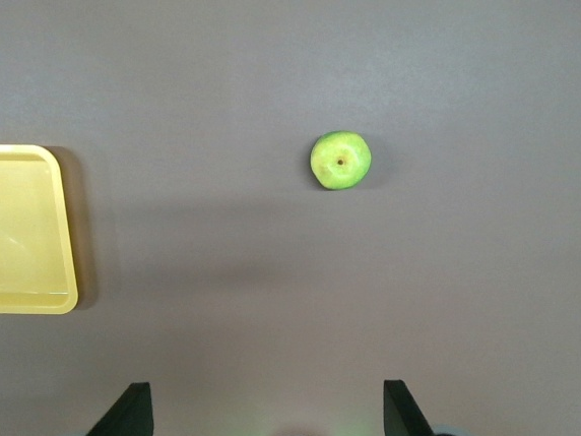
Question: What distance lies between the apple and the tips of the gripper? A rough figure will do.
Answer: I'd put it at 39 centimetres.

